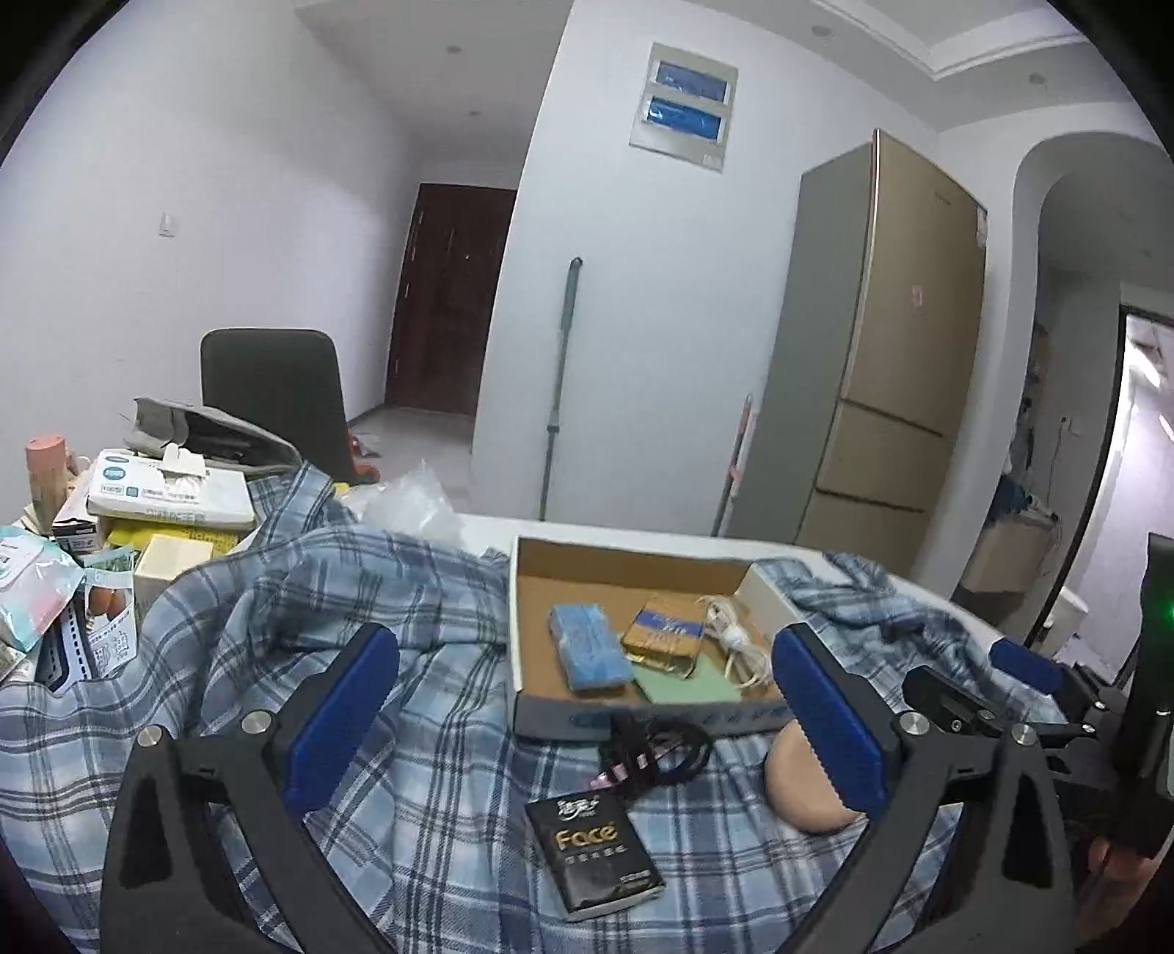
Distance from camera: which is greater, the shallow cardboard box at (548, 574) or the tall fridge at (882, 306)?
tall fridge
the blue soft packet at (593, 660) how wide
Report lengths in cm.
4.0
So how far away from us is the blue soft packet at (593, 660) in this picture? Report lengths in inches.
10.8
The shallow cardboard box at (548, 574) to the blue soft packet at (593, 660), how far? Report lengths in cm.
12.9
